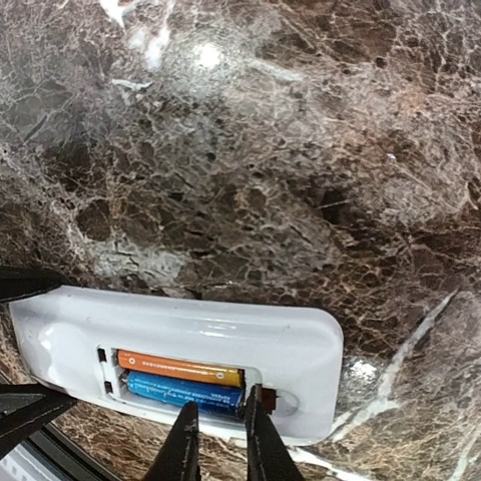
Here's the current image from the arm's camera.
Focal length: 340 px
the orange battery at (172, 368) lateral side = left
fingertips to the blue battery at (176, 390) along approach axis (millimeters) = 11
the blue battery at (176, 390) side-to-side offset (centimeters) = left 1.5
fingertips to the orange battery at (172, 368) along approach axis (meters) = 0.013
